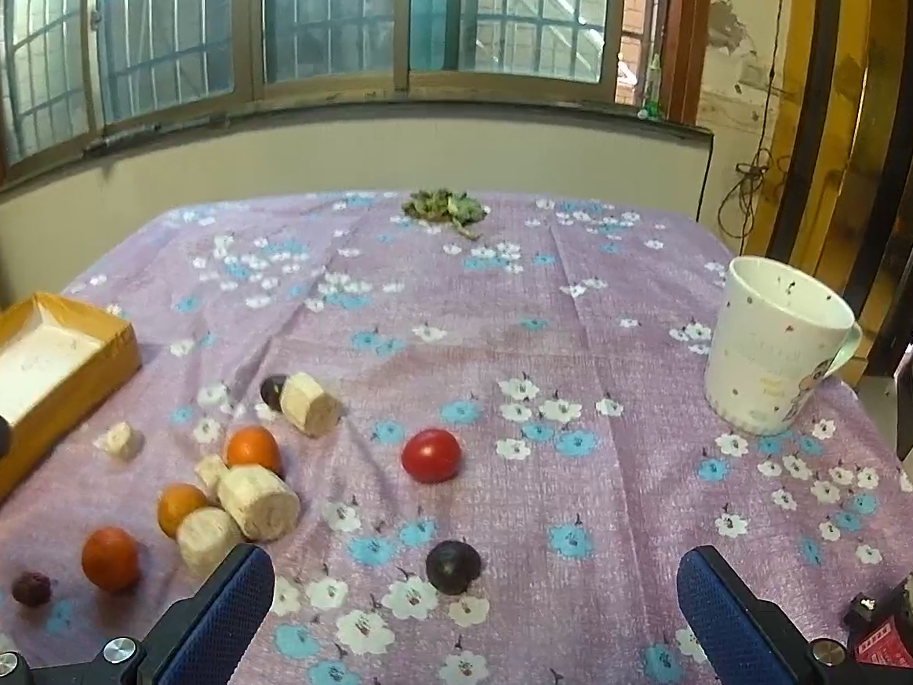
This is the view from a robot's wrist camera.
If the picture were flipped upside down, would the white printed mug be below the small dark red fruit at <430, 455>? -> yes
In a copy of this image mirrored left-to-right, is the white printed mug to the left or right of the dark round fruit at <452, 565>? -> left
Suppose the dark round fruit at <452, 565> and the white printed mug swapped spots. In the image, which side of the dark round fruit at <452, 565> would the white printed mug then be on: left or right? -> left
